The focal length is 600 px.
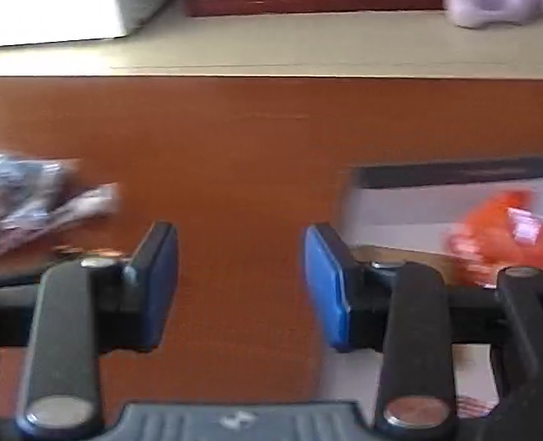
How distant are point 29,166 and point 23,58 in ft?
6.061

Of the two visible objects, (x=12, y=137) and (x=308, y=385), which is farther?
(x=12, y=137)

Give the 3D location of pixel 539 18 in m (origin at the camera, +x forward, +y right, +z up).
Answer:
(1.677, 0.847, 0.592)

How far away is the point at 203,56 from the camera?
180.6 cm

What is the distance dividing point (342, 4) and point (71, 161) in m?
1.653

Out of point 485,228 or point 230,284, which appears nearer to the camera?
point 485,228

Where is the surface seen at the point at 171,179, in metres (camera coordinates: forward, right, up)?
(0.432, -0.072, 0.029)

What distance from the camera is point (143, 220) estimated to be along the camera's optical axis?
398 mm

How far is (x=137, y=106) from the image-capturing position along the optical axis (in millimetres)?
529

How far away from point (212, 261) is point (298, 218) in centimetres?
6.1

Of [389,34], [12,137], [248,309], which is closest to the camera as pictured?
[248,309]

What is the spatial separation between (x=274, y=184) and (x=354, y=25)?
155.9cm

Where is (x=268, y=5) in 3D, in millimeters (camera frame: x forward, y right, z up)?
(1992, -7, 740)

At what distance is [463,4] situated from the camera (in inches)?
65.02

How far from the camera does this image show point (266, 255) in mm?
356

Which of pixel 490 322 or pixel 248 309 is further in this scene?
pixel 248 309

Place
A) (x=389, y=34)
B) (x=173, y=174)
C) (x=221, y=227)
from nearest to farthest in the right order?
(x=221, y=227), (x=173, y=174), (x=389, y=34)

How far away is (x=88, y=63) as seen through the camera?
1.895m

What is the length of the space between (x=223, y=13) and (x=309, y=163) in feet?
5.870

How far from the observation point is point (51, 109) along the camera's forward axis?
553 millimetres

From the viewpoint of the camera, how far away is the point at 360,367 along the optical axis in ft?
0.869

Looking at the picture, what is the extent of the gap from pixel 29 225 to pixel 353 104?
26.5cm

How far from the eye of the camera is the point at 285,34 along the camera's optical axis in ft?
6.041
